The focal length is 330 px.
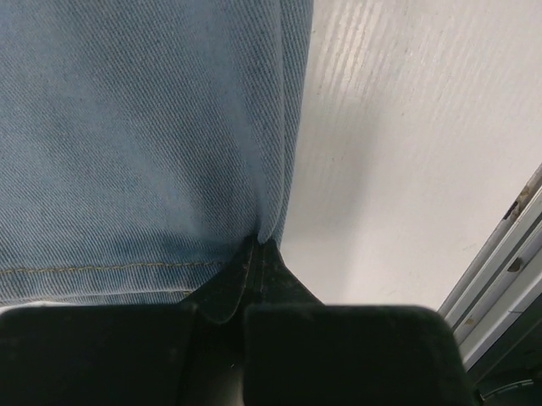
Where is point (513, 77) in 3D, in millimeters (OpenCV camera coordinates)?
(81, -44, 110)

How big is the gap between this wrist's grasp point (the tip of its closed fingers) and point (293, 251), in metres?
0.017

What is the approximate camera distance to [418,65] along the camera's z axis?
4.21 inches

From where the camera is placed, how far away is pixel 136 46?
100 mm

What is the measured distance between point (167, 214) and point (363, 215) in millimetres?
83

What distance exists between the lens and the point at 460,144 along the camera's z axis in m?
0.125

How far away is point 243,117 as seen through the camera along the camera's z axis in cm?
11.2

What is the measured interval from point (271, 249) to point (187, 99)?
0.199 feet

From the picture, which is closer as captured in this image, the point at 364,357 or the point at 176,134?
the point at 364,357

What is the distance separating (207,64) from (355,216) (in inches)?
3.34

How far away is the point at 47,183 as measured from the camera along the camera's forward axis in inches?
4.91

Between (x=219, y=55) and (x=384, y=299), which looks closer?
(x=219, y=55)

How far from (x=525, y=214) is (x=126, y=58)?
172mm

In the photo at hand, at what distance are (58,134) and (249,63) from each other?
7.1cm

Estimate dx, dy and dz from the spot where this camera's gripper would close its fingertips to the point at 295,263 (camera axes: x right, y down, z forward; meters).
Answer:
(0.017, 0.011, 0.011)

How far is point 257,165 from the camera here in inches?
4.76

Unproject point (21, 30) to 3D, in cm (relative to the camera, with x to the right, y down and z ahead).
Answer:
(-7.3, -5.1, 9.6)

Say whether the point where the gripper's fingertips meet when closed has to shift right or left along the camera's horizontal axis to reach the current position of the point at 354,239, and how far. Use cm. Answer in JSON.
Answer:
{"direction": "right", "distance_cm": 4.3}

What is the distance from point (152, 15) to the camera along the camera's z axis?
3.76 inches

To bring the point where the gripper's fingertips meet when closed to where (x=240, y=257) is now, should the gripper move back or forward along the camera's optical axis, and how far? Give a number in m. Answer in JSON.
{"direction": "back", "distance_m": 0.035}

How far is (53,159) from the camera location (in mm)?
119

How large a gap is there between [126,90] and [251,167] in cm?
4.9

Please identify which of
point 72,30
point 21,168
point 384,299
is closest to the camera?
point 72,30

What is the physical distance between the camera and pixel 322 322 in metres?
0.033

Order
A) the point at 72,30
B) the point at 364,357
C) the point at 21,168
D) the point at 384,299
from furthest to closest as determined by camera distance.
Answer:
the point at 384,299
the point at 21,168
the point at 72,30
the point at 364,357

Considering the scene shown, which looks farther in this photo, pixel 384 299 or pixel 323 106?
pixel 384 299

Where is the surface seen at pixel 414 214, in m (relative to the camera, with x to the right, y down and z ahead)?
(0.062, 0.003, 0.145)
